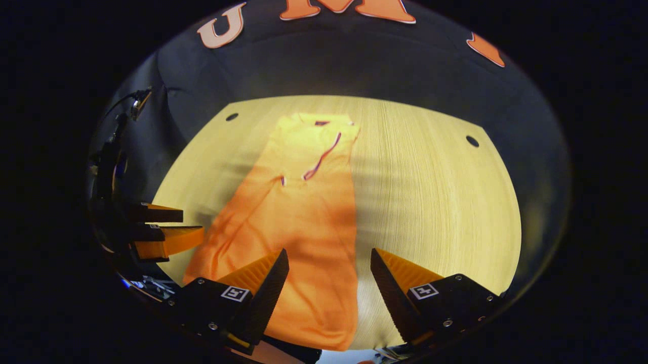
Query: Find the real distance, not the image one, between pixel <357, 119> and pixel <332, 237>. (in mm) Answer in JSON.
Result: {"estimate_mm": 363}
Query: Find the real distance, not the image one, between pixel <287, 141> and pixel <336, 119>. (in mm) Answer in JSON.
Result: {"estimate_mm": 158}
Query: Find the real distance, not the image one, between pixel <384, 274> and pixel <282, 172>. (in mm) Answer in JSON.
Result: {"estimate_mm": 273}
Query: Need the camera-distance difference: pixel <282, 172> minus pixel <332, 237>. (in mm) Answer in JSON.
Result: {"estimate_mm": 76}
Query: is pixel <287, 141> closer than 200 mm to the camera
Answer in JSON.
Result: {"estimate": false}
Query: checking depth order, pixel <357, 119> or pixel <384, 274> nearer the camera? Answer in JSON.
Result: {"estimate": "pixel <384, 274>"}
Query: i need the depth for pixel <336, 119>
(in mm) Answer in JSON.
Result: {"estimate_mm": 414}
